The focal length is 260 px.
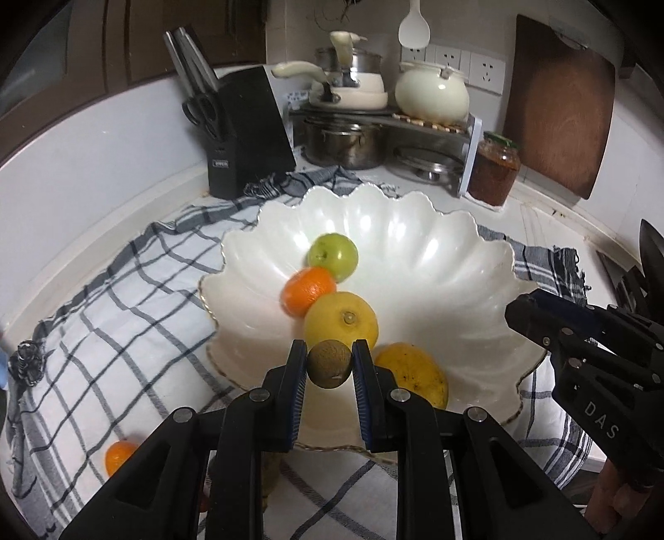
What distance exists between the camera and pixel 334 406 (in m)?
0.167

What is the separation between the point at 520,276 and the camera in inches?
11.10

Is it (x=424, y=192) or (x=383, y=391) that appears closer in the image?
(x=383, y=391)

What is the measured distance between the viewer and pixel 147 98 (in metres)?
0.249

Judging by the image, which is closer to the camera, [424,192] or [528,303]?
[528,303]

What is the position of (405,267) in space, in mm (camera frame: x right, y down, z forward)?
(86, -17, 281)

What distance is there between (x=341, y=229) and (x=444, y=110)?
34.7 centimetres

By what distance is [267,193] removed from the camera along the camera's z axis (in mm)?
388

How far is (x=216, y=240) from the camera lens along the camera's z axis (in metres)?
0.324

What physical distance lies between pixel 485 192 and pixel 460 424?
0.501 meters

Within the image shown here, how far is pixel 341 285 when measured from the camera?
0.860 feet

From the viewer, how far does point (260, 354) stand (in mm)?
177

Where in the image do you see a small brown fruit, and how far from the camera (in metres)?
(330, 364), 0.108 metres

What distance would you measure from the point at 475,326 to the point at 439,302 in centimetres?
4.7

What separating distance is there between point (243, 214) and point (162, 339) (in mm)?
227

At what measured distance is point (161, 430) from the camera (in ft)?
0.174

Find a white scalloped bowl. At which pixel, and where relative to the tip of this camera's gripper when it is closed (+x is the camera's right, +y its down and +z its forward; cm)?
[477, 266], offset (16.0, -5.2, 11.0)

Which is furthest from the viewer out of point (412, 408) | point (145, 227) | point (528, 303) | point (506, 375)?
point (145, 227)

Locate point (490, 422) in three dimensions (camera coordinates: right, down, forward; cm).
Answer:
(4.9, 4.2, 5.7)
